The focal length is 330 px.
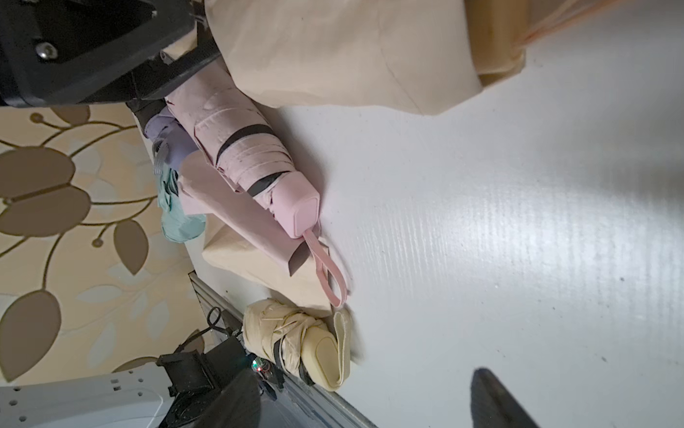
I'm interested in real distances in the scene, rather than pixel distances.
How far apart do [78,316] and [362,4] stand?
85.9 centimetres

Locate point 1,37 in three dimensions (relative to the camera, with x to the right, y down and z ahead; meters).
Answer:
(-0.145, -0.070, 0.147)

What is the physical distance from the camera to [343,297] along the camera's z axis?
0.262m

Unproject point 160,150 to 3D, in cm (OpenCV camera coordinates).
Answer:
(-18.4, -6.1, 34.5)

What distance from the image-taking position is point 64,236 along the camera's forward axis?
67.8 cm

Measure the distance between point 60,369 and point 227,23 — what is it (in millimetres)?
838

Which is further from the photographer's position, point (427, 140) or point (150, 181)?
point (150, 181)

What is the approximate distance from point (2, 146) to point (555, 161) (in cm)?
82.8

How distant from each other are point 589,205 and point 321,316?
0.244 meters

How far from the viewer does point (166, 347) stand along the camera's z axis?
0.838 meters

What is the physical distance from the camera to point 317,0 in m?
0.121

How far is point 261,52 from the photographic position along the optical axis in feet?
0.519

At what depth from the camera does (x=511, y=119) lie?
0.401 ft

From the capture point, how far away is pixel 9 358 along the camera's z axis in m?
0.659

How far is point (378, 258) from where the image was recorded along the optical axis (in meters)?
0.216

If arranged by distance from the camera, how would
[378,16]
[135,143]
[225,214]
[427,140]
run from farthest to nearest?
1. [135,143]
2. [225,214]
3. [427,140]
4. [378,16]

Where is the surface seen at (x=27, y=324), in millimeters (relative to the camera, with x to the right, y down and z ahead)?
(-594, 195, 667)

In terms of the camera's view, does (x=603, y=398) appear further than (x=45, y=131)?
No

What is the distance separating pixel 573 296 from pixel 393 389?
17.6 centimetres

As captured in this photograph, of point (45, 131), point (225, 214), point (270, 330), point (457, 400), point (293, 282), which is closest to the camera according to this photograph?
point (457, 400)

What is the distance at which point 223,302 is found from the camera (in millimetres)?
642

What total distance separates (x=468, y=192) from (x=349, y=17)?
8.7 centimetres

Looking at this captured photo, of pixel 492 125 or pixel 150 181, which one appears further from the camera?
pixel 150 181
